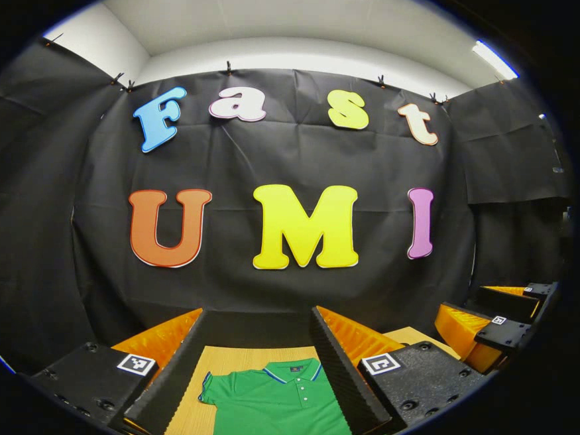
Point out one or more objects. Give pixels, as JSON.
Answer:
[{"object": "white wall strip", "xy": [298, 52]}]

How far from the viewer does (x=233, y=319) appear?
1.852ft

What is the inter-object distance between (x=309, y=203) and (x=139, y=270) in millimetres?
611

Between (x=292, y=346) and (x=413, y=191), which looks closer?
(x=292, y=346)

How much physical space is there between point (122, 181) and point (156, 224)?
248mm

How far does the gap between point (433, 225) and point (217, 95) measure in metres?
1.02

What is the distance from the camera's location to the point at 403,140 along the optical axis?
71.0 centimetres

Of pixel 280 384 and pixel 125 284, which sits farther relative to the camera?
pixel 125 284

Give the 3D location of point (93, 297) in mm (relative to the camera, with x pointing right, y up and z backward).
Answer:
(-694, -322, -454)

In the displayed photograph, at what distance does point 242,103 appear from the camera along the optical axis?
70.6 cm

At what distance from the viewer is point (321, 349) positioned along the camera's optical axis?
0.11 metres

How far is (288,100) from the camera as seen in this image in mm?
718

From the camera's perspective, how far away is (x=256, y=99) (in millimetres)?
714

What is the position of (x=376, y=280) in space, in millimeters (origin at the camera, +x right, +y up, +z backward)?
(293, -233, -638)

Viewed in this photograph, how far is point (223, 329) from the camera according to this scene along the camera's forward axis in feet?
1.83

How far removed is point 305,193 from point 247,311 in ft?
1.50

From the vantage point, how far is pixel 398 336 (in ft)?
1.95

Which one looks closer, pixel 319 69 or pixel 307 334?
pixel 307 334
